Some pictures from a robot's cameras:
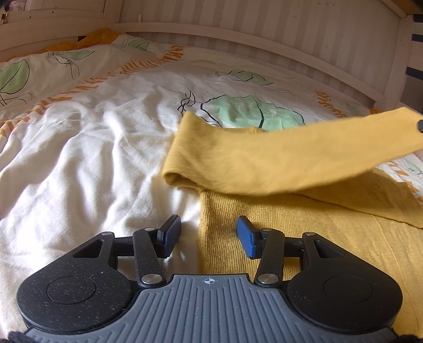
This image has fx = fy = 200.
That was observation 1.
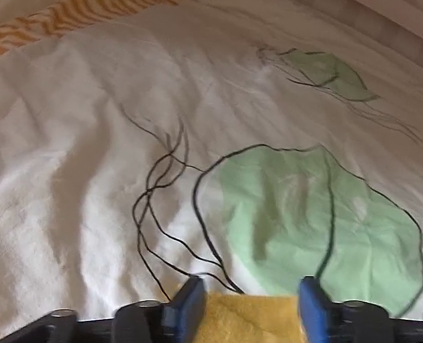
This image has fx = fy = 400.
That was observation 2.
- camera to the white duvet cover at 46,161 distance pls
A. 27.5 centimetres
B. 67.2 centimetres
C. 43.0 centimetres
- A
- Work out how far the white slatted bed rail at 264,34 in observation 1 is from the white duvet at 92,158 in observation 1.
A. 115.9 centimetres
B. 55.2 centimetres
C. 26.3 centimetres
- A
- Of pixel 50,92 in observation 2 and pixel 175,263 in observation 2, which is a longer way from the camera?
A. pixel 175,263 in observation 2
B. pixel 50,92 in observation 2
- B
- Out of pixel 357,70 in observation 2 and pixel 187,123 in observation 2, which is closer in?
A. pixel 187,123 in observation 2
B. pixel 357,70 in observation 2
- A
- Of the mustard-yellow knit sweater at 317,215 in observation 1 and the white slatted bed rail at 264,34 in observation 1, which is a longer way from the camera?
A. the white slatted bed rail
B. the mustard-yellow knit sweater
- A
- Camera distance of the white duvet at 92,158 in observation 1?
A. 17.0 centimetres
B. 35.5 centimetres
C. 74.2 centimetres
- A
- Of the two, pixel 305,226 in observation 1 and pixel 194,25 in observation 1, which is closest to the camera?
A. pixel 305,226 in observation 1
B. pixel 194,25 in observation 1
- A
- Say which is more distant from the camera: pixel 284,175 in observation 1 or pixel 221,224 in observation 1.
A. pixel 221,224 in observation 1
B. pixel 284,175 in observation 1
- B
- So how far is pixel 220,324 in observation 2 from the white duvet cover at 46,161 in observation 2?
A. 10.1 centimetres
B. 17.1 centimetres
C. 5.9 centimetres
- B
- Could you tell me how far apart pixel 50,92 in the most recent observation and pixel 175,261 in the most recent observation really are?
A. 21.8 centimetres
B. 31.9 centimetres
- A
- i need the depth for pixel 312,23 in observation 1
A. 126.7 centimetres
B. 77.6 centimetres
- B
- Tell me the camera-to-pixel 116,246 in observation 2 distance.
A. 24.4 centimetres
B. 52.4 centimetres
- A
